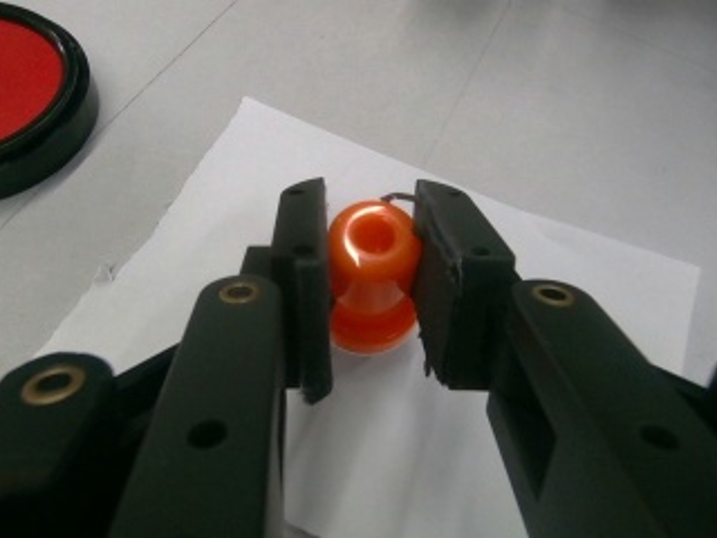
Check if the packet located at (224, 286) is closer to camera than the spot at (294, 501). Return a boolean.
This photo doesn't show any packet.
